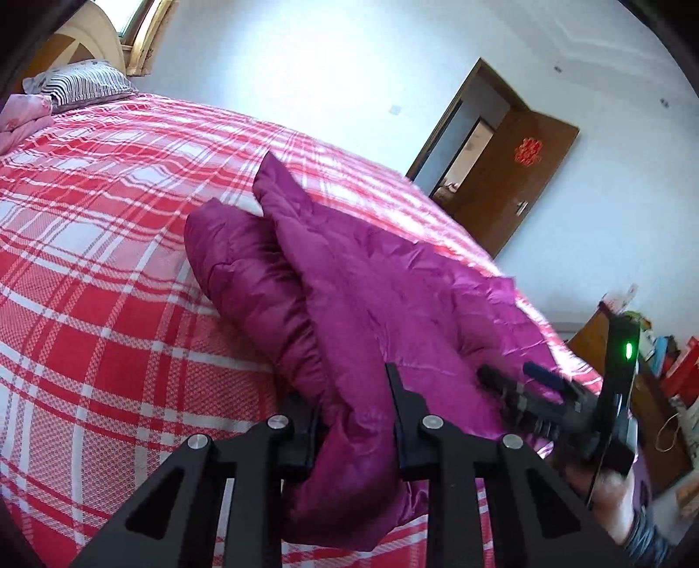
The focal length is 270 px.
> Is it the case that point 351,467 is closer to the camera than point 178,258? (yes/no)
Yes
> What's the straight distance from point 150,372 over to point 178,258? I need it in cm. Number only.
11.2
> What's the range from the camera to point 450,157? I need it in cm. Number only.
368.4
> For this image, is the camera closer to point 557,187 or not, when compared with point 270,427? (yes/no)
No
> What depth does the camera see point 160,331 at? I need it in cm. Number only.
14.1
